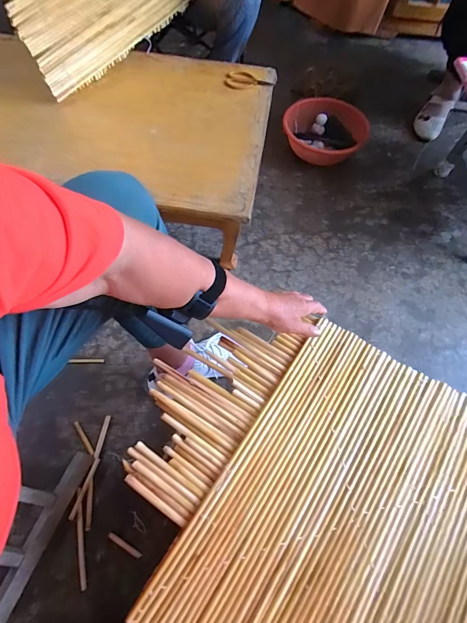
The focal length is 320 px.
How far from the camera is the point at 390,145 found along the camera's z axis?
1147 mm

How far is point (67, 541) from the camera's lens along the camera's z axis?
24.08 inches

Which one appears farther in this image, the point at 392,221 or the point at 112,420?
the point at 392,221

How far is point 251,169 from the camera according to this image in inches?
27.63

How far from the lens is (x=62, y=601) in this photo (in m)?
0.580

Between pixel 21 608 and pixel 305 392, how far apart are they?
0.644 metres

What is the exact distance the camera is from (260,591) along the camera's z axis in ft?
1.256

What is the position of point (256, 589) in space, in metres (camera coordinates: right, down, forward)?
(0.028, 0.330, 0.384)

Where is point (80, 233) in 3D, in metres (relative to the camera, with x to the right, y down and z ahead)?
(-0.119, -0.061, 0.250)

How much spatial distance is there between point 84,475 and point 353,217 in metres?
0.982

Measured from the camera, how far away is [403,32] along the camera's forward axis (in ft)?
4.559

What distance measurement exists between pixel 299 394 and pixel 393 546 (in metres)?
0.213

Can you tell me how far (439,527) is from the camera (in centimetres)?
41.6

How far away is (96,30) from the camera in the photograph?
77.3 cm

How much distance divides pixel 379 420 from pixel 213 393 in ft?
0.825

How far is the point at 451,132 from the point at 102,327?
133.3cm

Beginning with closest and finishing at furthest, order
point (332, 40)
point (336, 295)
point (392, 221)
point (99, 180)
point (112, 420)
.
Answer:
point (99, 180) → point (112, 420) → point (336, 295) → point (392, 221) → point (332, 40)

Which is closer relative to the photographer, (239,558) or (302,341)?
(239,558)

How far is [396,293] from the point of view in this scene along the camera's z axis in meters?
0.875

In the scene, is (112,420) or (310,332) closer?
(310,332)

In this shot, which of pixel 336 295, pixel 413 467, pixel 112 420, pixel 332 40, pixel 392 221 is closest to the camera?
pixel 413 467

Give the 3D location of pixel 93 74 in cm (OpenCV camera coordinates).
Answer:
(-35.8, -60.4, 82.5)

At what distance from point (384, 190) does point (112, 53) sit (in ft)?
2.863
